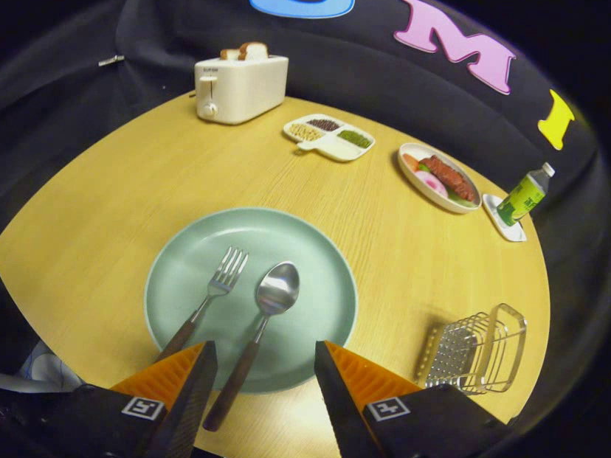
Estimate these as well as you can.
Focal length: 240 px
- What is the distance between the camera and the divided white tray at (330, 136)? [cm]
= 43.7
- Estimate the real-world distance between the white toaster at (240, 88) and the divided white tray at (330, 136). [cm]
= 20.0
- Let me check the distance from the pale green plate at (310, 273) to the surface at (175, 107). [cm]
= 59.9
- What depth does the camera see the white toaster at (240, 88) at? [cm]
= 36.5
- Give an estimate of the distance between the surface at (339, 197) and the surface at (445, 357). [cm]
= 27.5
